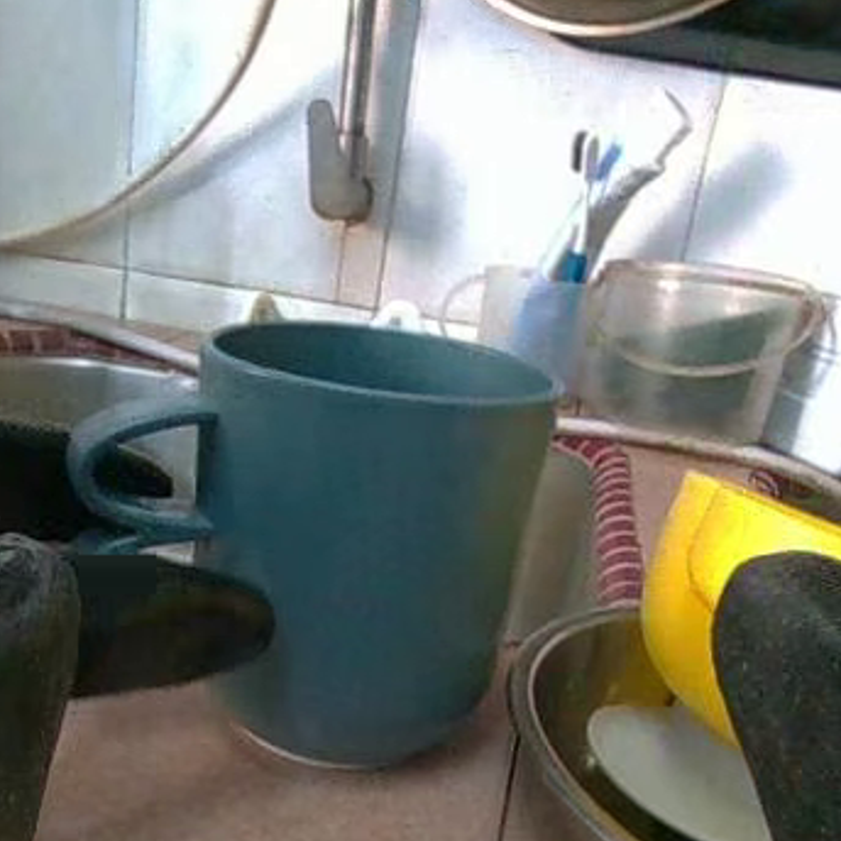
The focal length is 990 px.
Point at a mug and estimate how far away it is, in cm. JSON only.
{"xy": [370, 458], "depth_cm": 20.0}
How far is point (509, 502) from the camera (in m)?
0.217
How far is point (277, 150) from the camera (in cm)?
67.8
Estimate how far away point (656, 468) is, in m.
0.536
